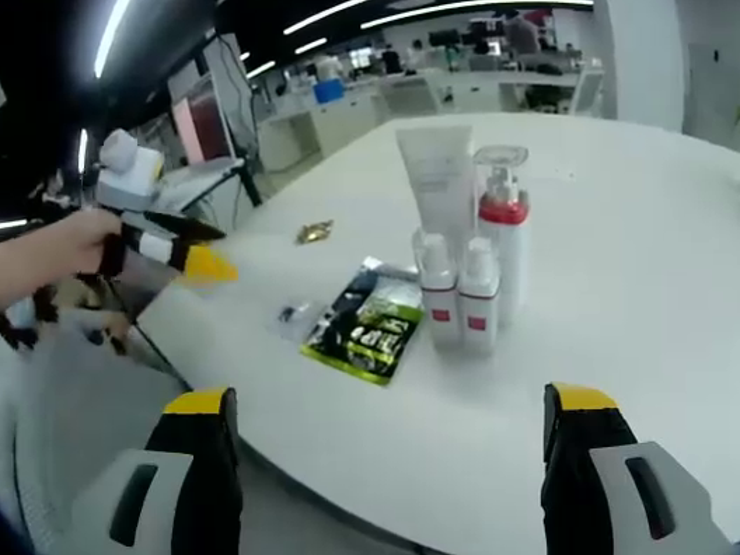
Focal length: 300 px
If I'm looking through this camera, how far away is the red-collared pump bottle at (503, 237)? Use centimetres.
Close to 20.3 centimetres.
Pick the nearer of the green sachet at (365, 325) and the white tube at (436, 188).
Should be the white tube.
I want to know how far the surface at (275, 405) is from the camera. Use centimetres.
Approximately 27.4 centimetres.
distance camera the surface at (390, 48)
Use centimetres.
Looks like 381.6 centimetres.
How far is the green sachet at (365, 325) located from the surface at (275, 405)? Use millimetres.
approx 130 millimetres
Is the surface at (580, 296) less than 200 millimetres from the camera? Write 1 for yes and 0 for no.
0
